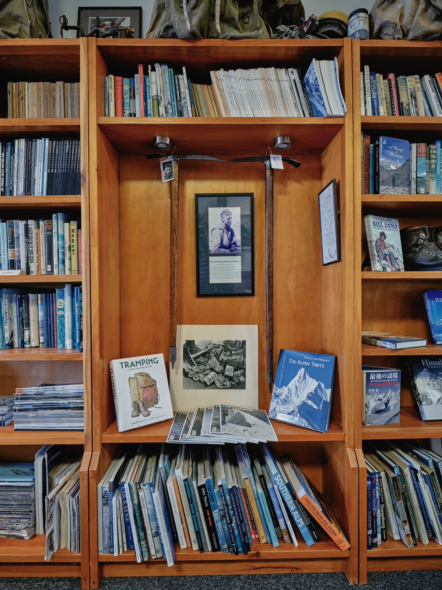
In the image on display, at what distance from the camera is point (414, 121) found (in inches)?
51.2

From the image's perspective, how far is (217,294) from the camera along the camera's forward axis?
1.56 metres

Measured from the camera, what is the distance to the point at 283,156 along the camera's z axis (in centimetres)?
156

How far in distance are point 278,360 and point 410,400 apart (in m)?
0.70

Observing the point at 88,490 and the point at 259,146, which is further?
the point at 259,146

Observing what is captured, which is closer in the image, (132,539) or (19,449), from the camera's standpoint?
(132,539)

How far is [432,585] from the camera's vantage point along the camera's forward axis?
1.26 meters

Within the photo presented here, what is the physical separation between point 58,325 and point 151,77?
1079 mm

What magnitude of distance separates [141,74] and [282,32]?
0.60m

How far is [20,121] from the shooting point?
4.19 ft

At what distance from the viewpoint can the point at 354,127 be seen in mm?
1286

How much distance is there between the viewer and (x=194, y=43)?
127 cm

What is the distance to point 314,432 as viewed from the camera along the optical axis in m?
1.31

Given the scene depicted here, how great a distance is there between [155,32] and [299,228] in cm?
100

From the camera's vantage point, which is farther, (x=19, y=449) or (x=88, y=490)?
(x=19, y=449)

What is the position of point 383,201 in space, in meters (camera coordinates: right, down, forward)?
(0.65, -0.38, 1.32)

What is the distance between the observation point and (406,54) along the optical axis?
4.41 feet

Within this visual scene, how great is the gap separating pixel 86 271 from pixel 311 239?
1.01 m

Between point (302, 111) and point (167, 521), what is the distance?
170 cm

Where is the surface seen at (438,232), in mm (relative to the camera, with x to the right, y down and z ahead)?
(965, -275, 1458)

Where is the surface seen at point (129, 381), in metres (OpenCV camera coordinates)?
(-0.38, 0.35, 1.36)
